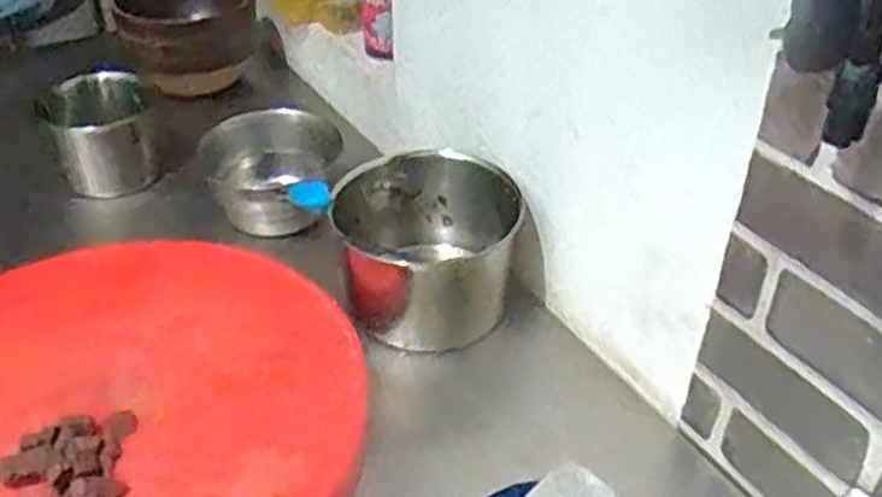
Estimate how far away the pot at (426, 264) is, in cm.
82.5
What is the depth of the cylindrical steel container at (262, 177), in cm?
93.4
